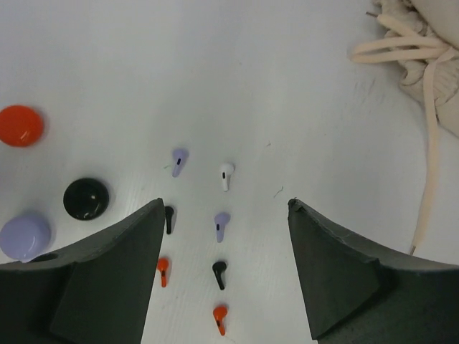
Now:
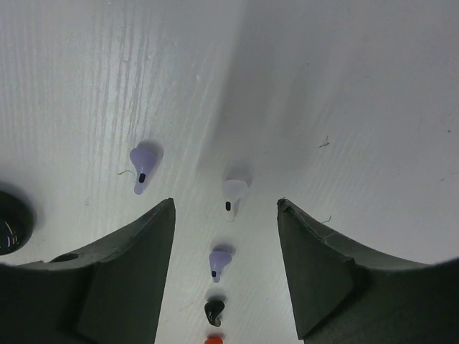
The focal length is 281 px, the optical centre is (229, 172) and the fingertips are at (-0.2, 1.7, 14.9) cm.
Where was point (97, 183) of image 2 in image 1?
[149, 175]
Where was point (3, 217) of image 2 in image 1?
[91, 192]
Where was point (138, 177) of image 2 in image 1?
[176, 164]
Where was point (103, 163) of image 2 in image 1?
[154, 161]
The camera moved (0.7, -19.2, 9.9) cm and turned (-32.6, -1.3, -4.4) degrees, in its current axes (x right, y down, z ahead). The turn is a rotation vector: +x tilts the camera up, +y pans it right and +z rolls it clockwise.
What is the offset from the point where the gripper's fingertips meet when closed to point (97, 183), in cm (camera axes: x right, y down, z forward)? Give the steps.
Same point in image 1: (149, 175)
Lens distortion: small
With the camera's turn undone = (149, 175) rotated by (32.6, 1.3, 4.4) degrees = (149, -11)
Parallax in y = -11 - 183 = -194 px
Pixels from centre = -11 - 172 = -183 px
Depth = (focal length · move down - pixels from centre · move ahead) / parallax = (281 · (-19.2) - (-183) · 9.9) / (-194) = (-5395.2 - (-1811.7)) / (-194) = -3583.5 / (-194) = 18.5 cm
Right of the camera = (x - centre x) · depth / focal length = (97 - 229) · 18.5 / 281 = -8.7 cm
Down from the camera = (y - centre y) · depth / focal length = (183 - 172) · 18.5 / 281 = 0.7 cm
Offset = (right, down, depth) - fingertips = (-8.7, 0.7, 18.5) - (-0.2, 1.7, 14.9) = (-8.5, -1.0, 3.6) cm
Would closing now pinch that exact spot? no
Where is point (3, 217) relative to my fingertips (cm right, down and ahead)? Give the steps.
Same point in image 1: (91, 192)
Lens distortion: small
With the camera's turn undone = (91, 192) rotated by (32.6, 1.3, 4.4) degrees = (85, 7)
Parallax in y = 7 - 217 = -210 px
Pixels from centre = 7 - 172 = -165 px
Depth = (focal length · move down - pixels from centre · move ahead) / parallax = (281 · (-19.2) - (-165) · 9.9) / (-210) = (-5395.2 - (-1633.5)) / (-210) = -3761.7 / (-210) = 17.9 cm
Right of the camera ≈ -14.6 cm
Down from the camera ≈ 2.9 cm
Offset = (right, down, depth) - fingertips = (-14.6, 2.9, 17.9) - (-0.2, 1.7, 14.9) = (-14.4, 1.2, 3.0) cm
Would closing now pinch that exact spot? no
